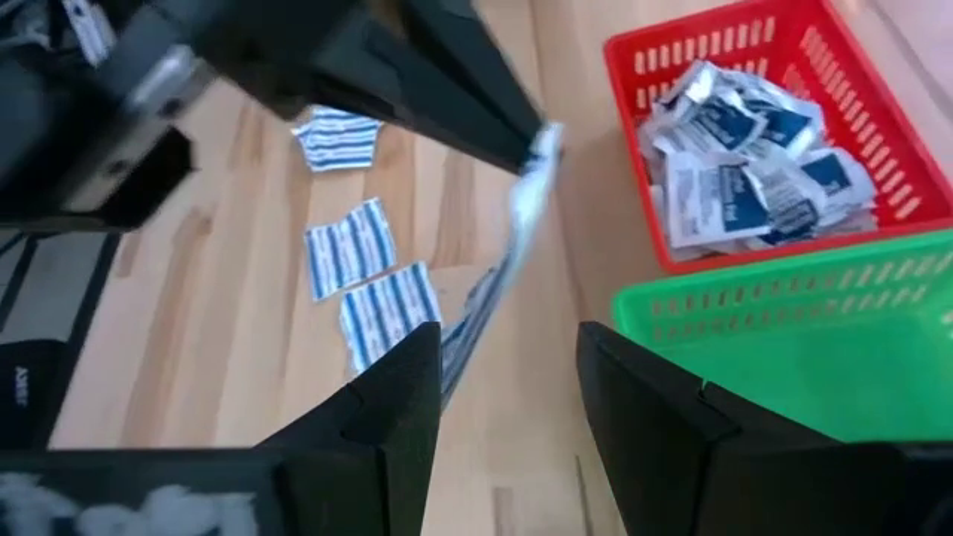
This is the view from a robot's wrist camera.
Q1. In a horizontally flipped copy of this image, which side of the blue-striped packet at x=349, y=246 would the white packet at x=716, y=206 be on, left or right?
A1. left

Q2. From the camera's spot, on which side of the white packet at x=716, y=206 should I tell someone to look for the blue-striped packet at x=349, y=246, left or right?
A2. left

